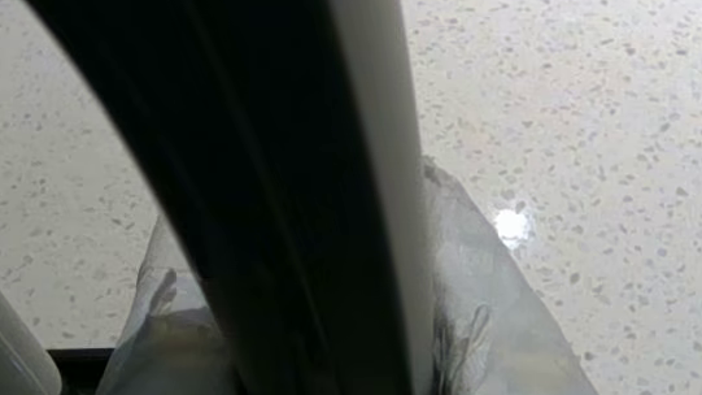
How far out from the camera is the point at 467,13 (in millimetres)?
349

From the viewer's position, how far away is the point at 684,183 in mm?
287

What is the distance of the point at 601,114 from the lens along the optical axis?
0.308 metres

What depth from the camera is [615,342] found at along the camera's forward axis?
9.95 inches

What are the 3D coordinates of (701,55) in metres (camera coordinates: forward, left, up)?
(0.321, -0.125, 0.051)

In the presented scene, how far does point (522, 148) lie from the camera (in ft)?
0.991

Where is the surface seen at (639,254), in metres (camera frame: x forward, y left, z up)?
(0.271, -0.089, -0.018)

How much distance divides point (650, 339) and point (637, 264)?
1.04 inches

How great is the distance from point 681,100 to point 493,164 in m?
0.070

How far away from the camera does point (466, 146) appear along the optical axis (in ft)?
1.004

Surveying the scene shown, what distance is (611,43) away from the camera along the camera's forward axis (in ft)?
1.082

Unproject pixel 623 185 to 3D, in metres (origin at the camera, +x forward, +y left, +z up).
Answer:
(0.288, -0.089, 0.004)

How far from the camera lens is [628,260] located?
270 mm

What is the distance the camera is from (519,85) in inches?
12.64

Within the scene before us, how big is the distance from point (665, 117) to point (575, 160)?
3.6cm
